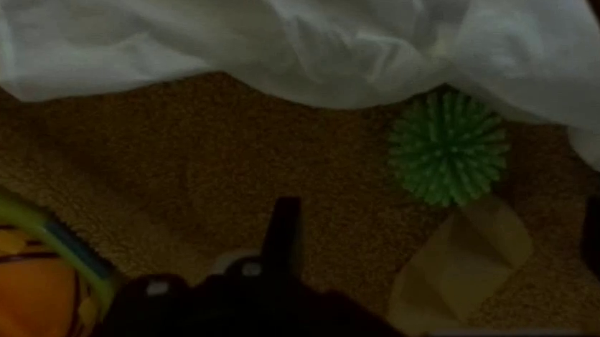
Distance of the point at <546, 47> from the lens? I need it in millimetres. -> 117
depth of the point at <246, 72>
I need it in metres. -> 0.136
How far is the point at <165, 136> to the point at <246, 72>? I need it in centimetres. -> 7.8
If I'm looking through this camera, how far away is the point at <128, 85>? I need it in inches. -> 5.0
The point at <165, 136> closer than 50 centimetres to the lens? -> yes
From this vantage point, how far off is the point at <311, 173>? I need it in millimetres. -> 203
